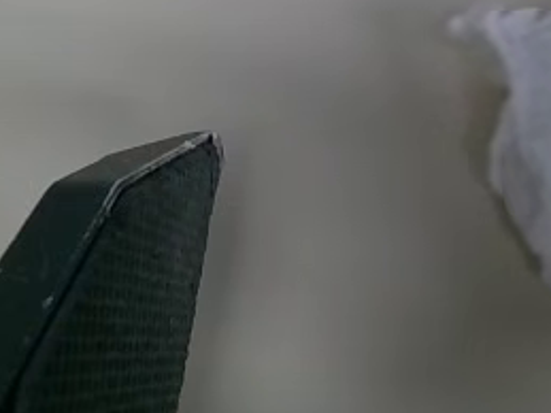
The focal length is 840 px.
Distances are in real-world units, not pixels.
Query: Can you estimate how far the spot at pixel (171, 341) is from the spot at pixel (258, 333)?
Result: Around 0.7 in.
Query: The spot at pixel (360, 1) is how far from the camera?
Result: Around 5.1 in.
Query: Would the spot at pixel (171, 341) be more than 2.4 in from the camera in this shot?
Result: Yes.
